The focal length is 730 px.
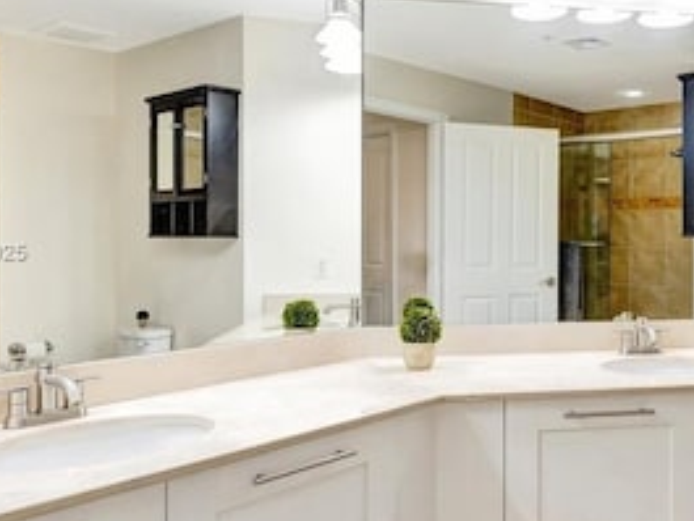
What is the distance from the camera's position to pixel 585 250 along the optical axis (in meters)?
2.39

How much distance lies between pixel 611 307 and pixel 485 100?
83cm

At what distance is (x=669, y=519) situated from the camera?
1.75 m

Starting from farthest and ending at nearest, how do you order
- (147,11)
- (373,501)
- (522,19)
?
(522,19), (147,11), (373,501)

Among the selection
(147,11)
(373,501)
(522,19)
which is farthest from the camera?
(522,19)

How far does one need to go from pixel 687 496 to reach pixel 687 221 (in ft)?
3.26

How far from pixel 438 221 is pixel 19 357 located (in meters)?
1.21

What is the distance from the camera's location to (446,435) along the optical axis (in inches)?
70.6

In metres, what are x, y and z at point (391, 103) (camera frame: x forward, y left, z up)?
(2.39, -0.16, 0.51)

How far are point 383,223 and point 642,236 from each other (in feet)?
2.91

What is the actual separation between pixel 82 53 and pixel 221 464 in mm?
1046

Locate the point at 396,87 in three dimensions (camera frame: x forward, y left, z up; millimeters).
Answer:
(2379, -177, 560)

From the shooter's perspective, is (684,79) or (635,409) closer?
(635,409)

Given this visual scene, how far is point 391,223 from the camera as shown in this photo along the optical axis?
2.38 metres

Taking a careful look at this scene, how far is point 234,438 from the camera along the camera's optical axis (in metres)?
1.50

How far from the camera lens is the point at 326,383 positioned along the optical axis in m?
2.01

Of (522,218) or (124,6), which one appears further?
(522,218)

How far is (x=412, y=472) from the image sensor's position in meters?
1.74

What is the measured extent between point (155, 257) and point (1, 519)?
87 cm

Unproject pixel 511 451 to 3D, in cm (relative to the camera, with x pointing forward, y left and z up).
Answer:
(177, -42, -48)

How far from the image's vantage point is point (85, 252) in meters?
1.87

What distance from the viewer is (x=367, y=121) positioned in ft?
7.77

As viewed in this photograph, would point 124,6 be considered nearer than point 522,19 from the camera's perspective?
Yes
